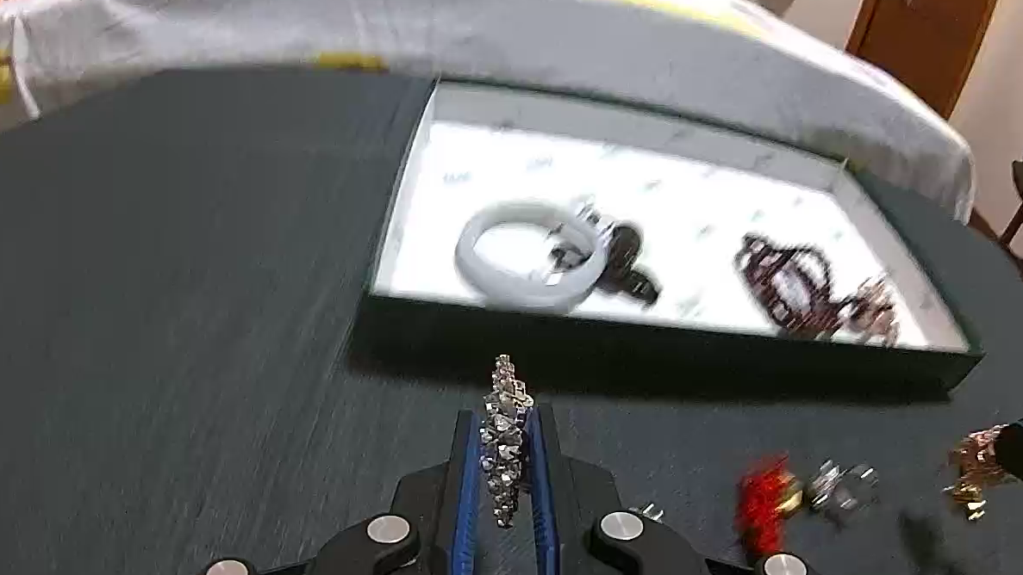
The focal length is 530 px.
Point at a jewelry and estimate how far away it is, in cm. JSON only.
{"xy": [496, 283], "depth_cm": 23.0}
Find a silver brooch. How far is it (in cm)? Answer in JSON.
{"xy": [506, 404], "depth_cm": 13.3}
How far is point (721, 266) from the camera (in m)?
0.278
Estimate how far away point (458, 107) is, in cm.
34.1
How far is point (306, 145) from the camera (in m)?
0.324
